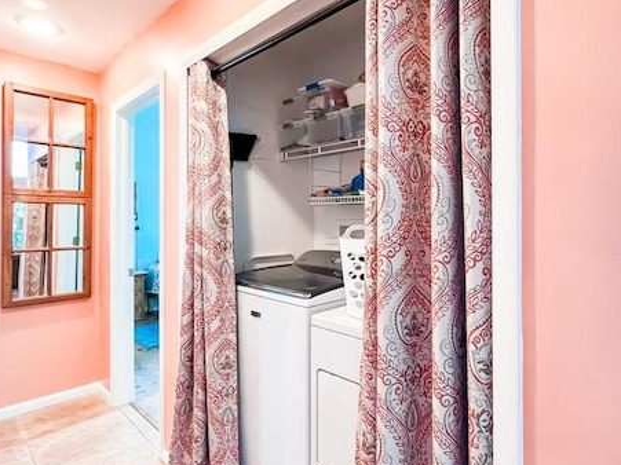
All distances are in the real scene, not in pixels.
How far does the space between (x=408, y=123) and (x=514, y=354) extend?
61 centimetres

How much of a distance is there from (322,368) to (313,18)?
1284 mm

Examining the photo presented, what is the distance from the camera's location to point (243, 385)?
1919 mm

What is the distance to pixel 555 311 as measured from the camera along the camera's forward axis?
787mm

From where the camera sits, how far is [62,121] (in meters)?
3.00

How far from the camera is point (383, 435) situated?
1.04m

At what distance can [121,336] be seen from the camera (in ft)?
9.88

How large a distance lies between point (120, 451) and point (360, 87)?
240cm

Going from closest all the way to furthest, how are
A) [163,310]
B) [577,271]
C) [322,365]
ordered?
[577,271] < [322,365] < [163,310]

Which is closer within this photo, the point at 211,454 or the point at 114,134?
the point at 211,454

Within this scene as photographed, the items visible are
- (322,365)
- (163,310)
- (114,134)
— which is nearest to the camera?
(322,365)

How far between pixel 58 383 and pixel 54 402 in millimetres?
124

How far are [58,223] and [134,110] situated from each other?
1018mm

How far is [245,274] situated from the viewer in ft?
6.90

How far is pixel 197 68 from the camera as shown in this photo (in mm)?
1859

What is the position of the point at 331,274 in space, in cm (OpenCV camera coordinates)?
(12, 21, 213)

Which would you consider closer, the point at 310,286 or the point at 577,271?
the point at 577,271

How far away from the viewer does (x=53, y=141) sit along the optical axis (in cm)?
294

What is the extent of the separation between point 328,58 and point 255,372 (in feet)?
6.22

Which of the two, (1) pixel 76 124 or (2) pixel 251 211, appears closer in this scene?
(2) pixel 251 211

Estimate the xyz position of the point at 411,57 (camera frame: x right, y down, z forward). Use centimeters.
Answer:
(28, -48, 103)

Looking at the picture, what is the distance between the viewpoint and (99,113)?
10.3ft

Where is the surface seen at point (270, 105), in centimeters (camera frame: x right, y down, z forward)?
(-24, -80, 245)
